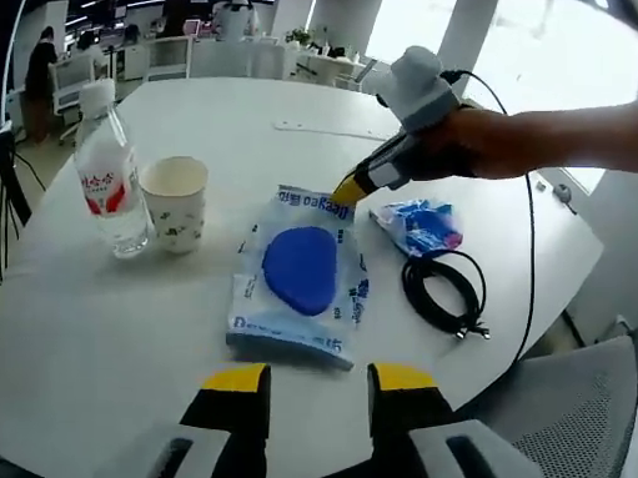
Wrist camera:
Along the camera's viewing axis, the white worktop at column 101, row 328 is 16.4 centimeters out.
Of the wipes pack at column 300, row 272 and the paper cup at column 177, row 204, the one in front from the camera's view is the paper cup.
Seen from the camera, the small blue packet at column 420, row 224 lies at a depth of 36.0 centimeters.
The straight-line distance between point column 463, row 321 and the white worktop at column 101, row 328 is 36.5 centimeters.
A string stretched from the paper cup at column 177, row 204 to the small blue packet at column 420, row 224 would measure 30.9 centimeters.
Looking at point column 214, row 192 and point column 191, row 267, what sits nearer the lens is point column 191, row 267.
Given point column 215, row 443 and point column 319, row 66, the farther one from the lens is point column 319, row 66.
